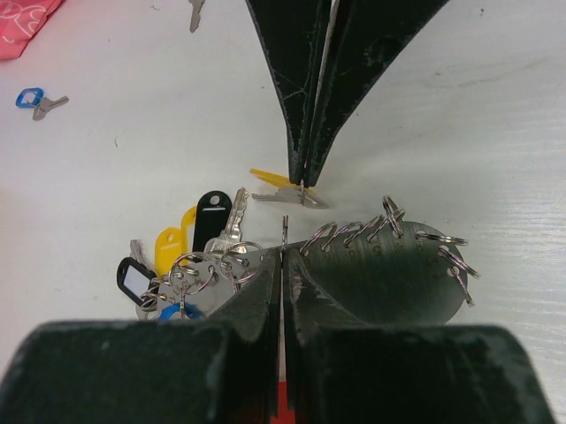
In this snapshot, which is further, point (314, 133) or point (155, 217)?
point (155, 217)

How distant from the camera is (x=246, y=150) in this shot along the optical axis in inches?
8.53

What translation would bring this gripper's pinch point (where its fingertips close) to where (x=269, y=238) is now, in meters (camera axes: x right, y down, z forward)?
(-0.008, -0.004, 0.042)

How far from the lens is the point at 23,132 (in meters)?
0.350

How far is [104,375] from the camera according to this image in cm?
3.0

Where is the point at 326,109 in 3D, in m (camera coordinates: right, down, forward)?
(0.012, -0.033, 0.111)

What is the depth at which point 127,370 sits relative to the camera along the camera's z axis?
31 millimetres

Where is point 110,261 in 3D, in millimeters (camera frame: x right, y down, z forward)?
(-124, 35, 240)

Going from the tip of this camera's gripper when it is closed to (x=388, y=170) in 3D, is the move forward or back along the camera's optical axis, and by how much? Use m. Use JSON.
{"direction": "forward", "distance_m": 0.024}

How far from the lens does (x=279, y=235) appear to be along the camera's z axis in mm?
189

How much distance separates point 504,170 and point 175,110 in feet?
0.710

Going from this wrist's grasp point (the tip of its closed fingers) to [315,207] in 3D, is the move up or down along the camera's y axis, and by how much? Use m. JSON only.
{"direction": "up", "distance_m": 0.021}

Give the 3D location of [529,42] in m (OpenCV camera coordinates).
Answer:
(0.114, -0.080, 0.162)

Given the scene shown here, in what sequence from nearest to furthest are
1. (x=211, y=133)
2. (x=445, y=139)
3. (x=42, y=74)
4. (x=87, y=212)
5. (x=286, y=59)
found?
(x=286, y=59)
(x=445, y=139)
(x=211, y=133)
(x=87, y=212)
(x=42, y=74)

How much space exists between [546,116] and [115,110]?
300mm

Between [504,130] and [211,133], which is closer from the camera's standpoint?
[504,130]

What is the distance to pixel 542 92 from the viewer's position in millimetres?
153

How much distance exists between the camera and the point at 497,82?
0.163 meters

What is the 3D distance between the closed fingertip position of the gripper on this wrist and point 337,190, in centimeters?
5.3

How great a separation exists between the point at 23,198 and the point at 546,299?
0.391 meters

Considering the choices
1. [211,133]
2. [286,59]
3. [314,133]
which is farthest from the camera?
[211,133]

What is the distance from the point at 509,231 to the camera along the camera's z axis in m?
0.143

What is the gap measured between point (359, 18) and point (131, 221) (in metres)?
0.213

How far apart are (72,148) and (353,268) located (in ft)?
0.928

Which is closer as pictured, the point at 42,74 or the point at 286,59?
the point at 286,59

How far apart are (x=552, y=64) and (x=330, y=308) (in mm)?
159

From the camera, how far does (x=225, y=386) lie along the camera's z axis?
33 millimetres
